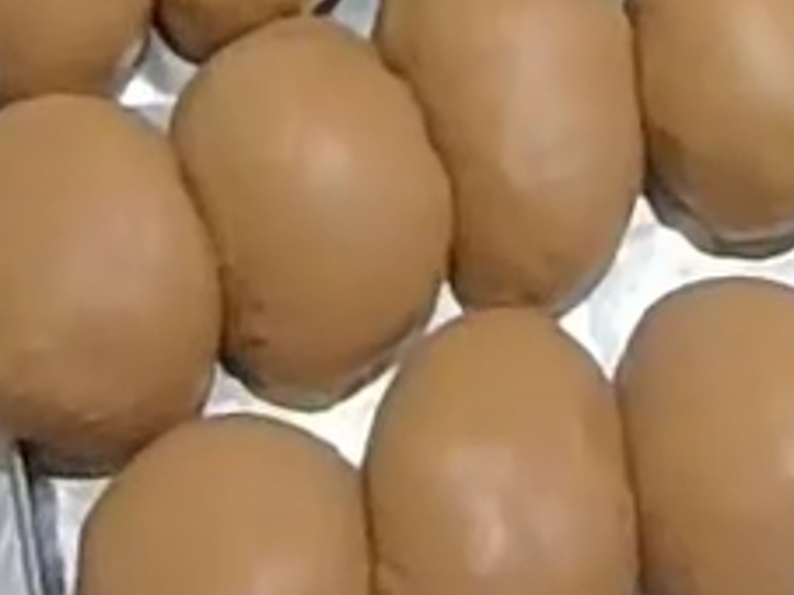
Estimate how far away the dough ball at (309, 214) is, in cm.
70.2
